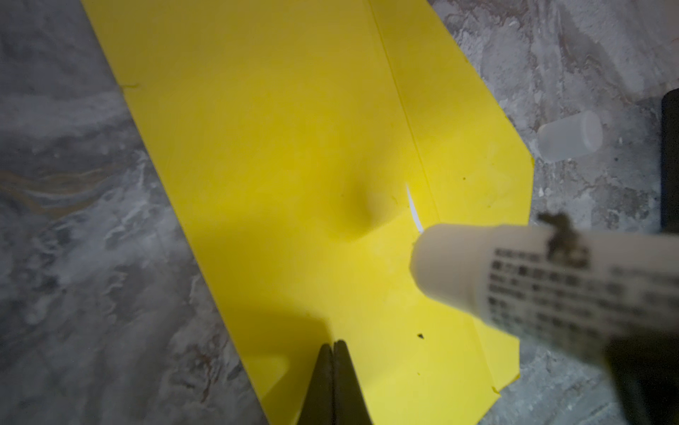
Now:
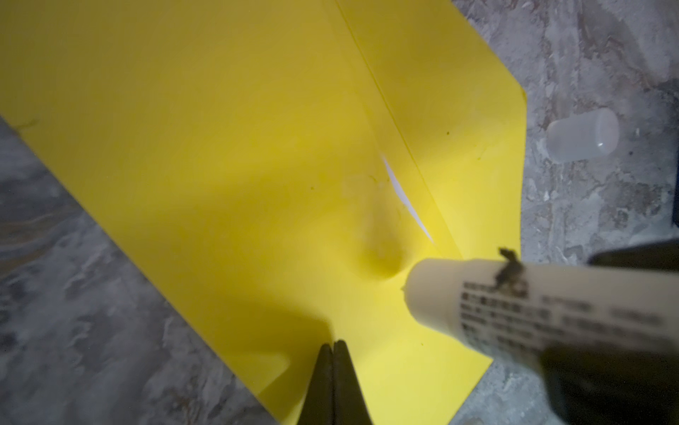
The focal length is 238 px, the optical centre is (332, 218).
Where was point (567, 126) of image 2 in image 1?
[555, 128]
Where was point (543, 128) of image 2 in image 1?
[534, 130]
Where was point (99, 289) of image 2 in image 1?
[136, 242]
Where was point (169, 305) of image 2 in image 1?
[198, 263]
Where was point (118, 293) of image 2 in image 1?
[152, 247]
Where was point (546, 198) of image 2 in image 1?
[541, 194]
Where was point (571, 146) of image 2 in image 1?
[561, 145]
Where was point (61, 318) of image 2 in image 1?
[99, 266]
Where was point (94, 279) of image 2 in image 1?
[132, 233]
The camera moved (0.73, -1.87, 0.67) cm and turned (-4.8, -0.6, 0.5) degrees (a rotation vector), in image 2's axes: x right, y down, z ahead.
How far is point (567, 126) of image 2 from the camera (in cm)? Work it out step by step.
Same point in image 1: (555, 128)
Lens distortion: small
Without the rotation = (555, 128) rotated by (4.8, 0.6, -0.5) degrees = (567, 101)
Disparity in y = 101 - 126 = -25 px
Pixels from centre = 101 - 218 = -117 px
Depth = (focal length × move down - pixels from centre × move ahead) / disparity = (238 × (-1.87) - (-117) × 0.67) / (-25) = (-445.06 - (-78.39)) / (-25) = -366.67 / (-25) = 14.7 cm
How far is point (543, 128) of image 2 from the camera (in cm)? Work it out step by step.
Same point in image 1: (534, 130)
Lens distortion: small
Without the rotation = (534, 130) rotated by (4.8, 0.6, -0.5) degrees = (545, 104)
Disparity in y = 104 - 128 = -24 px
Pixels from centre = 104 - 218 = -114 px
Depth = (focal length × move down - pixels from centre × move ahead) / disparity = (238 × (-1.87) - (-114) × 0.67) / (-24) = (-445.06 - (-76.38)) / (-24) = -368.68 / (-24) = 15.4 cm
